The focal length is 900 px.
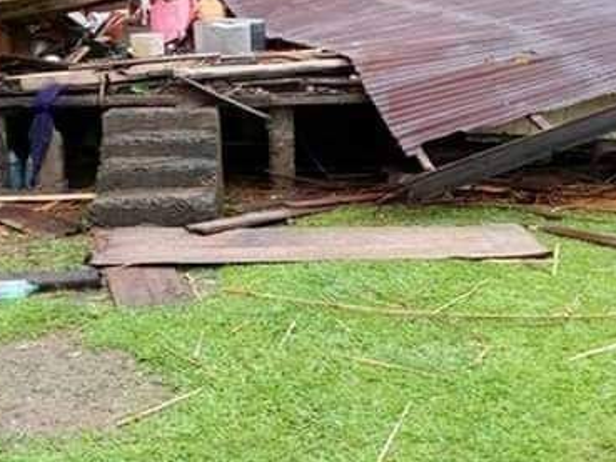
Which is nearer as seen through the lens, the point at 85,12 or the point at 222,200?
the point at 222,200

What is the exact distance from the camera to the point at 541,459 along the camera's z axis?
2744 mm

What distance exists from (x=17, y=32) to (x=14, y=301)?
3.60 metres

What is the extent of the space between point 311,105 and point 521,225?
64.9 inches

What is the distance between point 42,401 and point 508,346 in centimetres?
174

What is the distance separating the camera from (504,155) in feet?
17.0

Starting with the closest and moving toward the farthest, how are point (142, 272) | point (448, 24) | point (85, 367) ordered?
point (85, 367), point (142, 272), point (448, 24)

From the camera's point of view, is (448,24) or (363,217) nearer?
(363,217)

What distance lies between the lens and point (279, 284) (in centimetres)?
415

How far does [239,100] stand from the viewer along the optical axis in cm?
577

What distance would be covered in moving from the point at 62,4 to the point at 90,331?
143 inches

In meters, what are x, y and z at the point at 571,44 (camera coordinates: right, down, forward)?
(1.76, -1.25, 5.98)

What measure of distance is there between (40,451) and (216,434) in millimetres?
538

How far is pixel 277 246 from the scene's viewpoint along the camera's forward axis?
4651 millimetres

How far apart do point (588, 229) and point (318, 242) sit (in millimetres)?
1537

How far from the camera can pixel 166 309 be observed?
12.7ft

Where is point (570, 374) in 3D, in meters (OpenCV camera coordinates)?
(0.95, 0.52, 3.29)

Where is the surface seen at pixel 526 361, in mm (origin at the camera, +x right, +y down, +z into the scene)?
(816, 485, 3398)

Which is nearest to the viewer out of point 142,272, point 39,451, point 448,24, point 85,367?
point 39,451

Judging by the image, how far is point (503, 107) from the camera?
510 cm

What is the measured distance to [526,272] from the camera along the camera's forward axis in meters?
4.32

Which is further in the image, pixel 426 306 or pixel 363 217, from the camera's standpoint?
pixel 363 217

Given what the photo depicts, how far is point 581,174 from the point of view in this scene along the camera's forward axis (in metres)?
6.04
